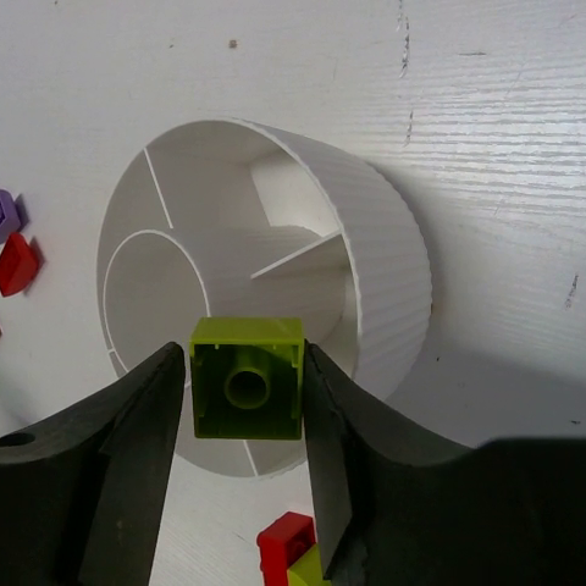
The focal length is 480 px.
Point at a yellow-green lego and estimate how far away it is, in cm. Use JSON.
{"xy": [304, 567], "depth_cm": 27.2}
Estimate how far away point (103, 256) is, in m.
0.240
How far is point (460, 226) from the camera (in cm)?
22.0
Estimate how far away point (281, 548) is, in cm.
27.4
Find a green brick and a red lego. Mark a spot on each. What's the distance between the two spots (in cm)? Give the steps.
Green brick: at (244, 359), depth ≈ 13.9 cm
Red lego: at (288, 537), depth ≈ 27.8 cm
Difference in the image plane ≈ 12.3 cm
Depth difference = 27.8 - 13.9 = 13.9 cm
Straight-line distance = √(difference in the image plane² + depth difference²) = √(12.3² + 13.9²) = 18.6 cm
